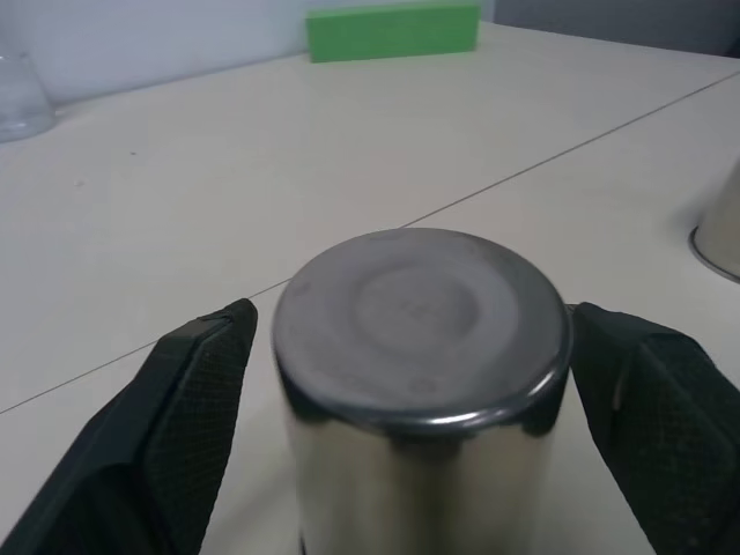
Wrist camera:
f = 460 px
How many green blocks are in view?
There is one green block.
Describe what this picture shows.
Two dark gripper fingers are on either side of a shiny silver cylindrical container on a white surface, with a green block and a clear container behind it and part of another rounded object at the right edge.
Tell me the distance between the camera and pixel (434,328). [inches] Round it.
3
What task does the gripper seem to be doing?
It seems to be picking up or putting down a shiny metal container on a white table.
At what distance from the camera does the upturned shiny silver metal cup located at (421,347) appear (inches)? Round it.
3
